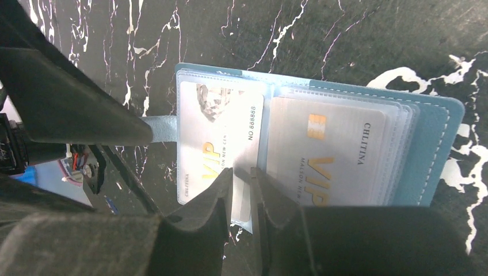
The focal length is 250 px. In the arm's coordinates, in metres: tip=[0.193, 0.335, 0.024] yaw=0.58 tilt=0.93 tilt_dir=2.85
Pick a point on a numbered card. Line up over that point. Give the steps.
Numbered card: pixel (213, 131)
Spot straight below the gripper: (243, 171)
Error right in the image ≈ -0.018 m
Error up in the image ≈ 0.023 m
Image right, in the arm's axes = (cos(yaw), sin(yaw)) = (cos(0.58), sin(0.58)) = (0.836, 0.548)
Image up, in the arm's axes = (-sin(yaw), cos(yaw)) = (-0.548, 0.836)
Move = error right * image right + error up * image up = -0.018 * (0.836, 0.548) + 0.023 * (-0.548, 0.836) = (-0.028, 0.009) m
Target = tip + move = (0.193, 0.335) + (-0.028, 0.009) = (0.165, 0.344) m
Length of the move = sqrt((-0.028)^2 + 0.009^2) = 0.029 m
Lined up to begin with (within 0.02 m)? 0.029 >= 0.02, so no
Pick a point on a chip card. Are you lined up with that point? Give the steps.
Chip card: pixel (328, 149)
Spot straight below the gripper: (243, 171)
Error right in the image ≈ 0.053 m
Error up in the image ≈ 0.023 m
Image right, in the arm's axes = (cos(yaw), sin(yaw)) = (cos(0.58), sin(0.58)) = (0.836, 0.548)
Image up, in the arm's axes = (-sin(yaw), cos(yaw)) = (-0.548, 0.836)
Move = error right * image right + error up * image up = 0.053 * (0.836, 0.548) + 0.023 * (-0.548, 0.836) = (0.032, 0.048) m
Target = tip + move = (0.193, 0.335) + (0.032, 0.048) = (0.225, 0.383) m
Length of the move = sqrt(0.032^2 + 0.048^2) = 0.058 m
Lined up (within 0.02 m)? 0.058 >= 0.02, so no
